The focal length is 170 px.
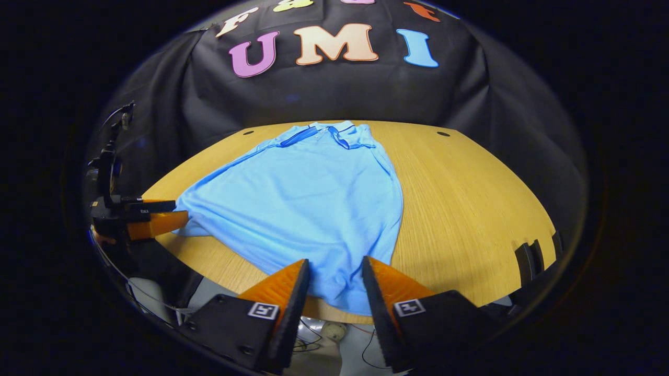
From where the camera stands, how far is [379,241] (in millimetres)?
166

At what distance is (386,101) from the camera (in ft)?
1.949

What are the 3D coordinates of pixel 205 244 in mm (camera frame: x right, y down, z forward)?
(-176, 80, 169)

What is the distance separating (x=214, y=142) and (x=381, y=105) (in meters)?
0.893

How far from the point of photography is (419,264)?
0.139 meters

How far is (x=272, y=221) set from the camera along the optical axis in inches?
7.59

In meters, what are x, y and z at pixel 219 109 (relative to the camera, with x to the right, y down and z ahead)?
(-0.603, -0.491, 0.622)

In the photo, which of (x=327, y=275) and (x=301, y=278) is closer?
(x=301, y=278)

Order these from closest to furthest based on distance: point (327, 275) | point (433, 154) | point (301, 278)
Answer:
point (301, 278) → point (327, 275) → point (433, 154)

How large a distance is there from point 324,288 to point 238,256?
0.109m

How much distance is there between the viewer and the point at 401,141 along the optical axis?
416 mm

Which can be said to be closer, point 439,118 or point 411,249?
point 411,249

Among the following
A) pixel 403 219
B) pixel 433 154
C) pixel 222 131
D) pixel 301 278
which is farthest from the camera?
pixel 222 131

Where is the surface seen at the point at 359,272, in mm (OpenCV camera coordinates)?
(22, 84, 137)

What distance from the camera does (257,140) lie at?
0.514 metres

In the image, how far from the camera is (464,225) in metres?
0.169

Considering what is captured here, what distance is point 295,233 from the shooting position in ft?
0.585

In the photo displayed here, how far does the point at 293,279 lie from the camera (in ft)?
0.348

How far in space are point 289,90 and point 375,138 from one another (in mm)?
488

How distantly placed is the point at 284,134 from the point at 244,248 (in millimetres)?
440

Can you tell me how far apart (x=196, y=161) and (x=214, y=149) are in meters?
0.103

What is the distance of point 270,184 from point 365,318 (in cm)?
25.4

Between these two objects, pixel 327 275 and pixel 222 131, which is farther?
pixel 222 131
